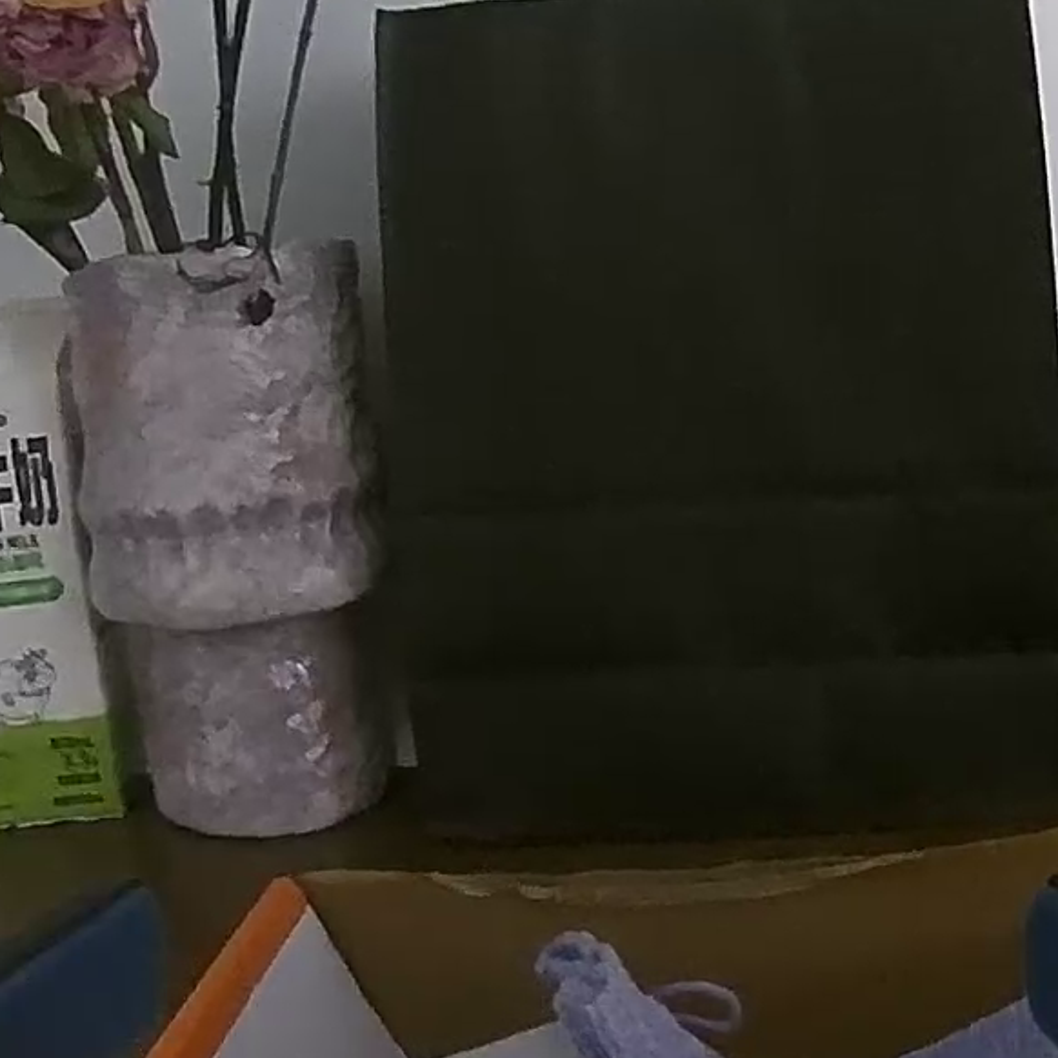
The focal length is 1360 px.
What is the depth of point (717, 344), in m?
0.493
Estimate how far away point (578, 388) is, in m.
0.502
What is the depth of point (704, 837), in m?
0.521
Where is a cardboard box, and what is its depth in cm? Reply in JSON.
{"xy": [349, 980], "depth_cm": 32.8}
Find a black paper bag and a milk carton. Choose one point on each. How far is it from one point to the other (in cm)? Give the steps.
Black paper bag: at (722, 331), depth ≈ 49.2 cm
Milk carton: at (37, 700), depth ≈ 56.6 cm
Difference in the image plane ≈ 32.9 cm
Depth difference = 56.6 - 49.2 = 7.4 cm
Total distance = √(difference in the image plane² + depth difference²) = √(32.9² + 7.4²) = 33.7 cm
